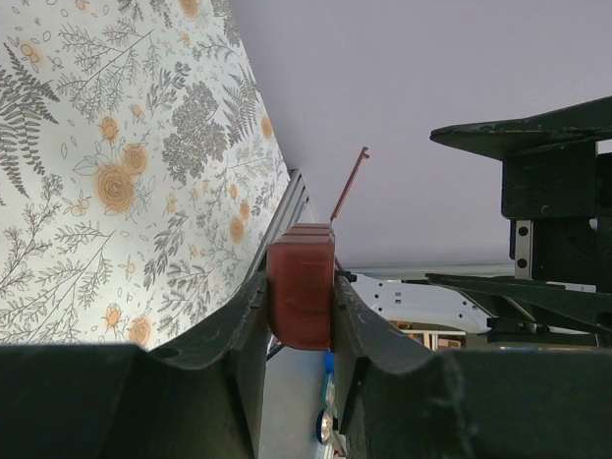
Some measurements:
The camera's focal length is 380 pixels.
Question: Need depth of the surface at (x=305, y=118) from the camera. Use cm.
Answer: The camera is 72.9 cm from the surface at (x=305, y=118).

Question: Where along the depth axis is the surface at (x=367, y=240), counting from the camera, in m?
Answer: Approximately 0.907 m.

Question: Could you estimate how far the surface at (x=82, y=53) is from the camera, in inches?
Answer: Roughly 13.1 in from the viewpoint.

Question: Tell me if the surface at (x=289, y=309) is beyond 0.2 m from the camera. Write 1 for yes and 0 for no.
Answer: 0

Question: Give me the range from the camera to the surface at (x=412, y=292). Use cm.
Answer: It's roughly 52.5 cm from the lens.

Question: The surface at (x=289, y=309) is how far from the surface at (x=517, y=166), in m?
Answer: Just about 0.185 m.

